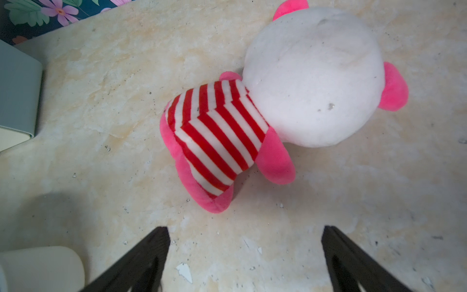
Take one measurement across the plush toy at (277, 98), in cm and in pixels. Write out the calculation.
Actual size ≈ 16.3 cm
Edge pixels: (176, 167), (372, 35)
Size in pixels = sqrt((372 - 176)^2 + (167 - 35)^2) = 236 px
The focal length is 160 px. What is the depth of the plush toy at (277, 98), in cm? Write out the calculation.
Distance from the camera = focal length * actual size / size in pixels = 160 * 16.3 / 236 = 11.1 cm
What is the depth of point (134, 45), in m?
0.258
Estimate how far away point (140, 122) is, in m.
0.218
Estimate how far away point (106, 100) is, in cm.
23.9
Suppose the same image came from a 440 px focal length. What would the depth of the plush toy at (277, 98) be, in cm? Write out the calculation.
Distance from the camera = focal length * actual size / size in pixels = 440 * 16.3 / 236 = 30.4 cm
